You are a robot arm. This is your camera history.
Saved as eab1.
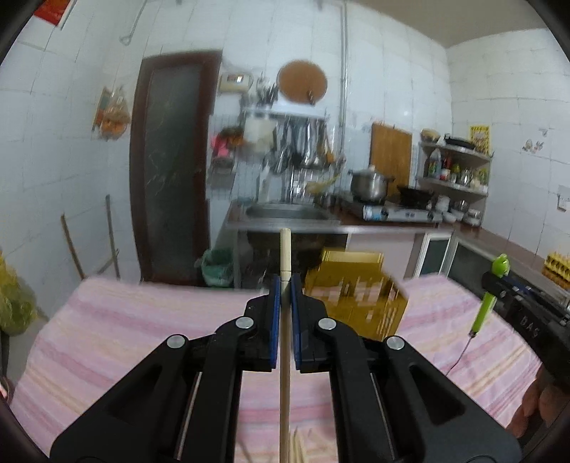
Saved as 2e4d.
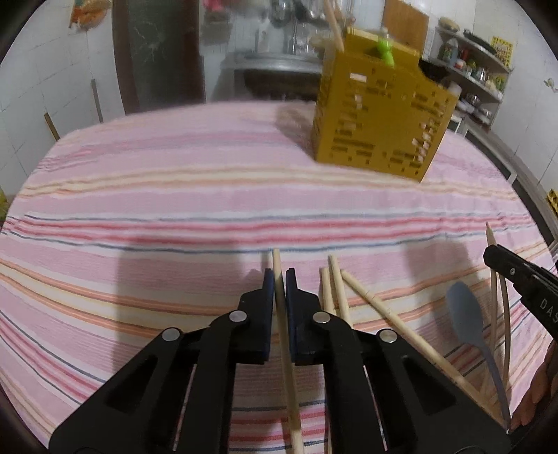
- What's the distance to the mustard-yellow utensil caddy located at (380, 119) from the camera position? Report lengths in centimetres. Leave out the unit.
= 18.7
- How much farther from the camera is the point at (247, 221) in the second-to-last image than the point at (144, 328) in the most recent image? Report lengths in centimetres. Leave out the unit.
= 94.3
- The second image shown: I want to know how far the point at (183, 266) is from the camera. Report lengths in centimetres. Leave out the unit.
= 13.9
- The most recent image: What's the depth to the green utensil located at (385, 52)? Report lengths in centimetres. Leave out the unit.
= 16.9
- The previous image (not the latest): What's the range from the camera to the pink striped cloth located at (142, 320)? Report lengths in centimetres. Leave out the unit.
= 33.0
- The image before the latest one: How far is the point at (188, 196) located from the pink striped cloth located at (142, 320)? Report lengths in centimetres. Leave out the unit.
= 128.8
